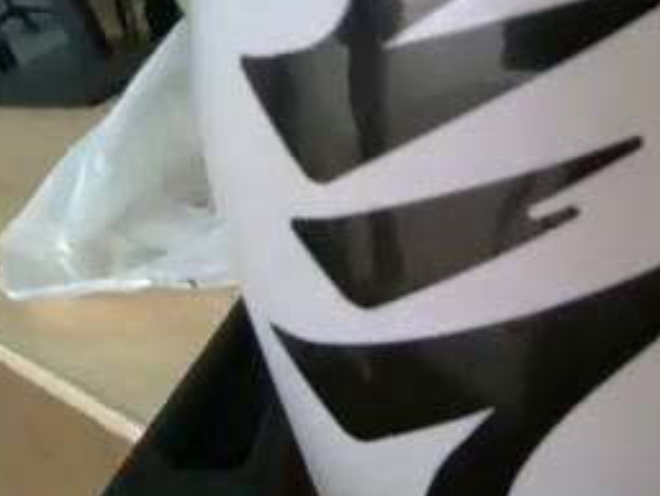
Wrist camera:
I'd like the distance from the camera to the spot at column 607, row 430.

around 6.3 cm

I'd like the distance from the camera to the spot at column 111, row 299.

around 57.9 cm

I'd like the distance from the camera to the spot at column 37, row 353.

around 55.2 cm

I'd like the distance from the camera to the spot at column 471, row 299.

around 6.1 cm

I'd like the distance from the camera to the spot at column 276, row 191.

around 6.7 cm

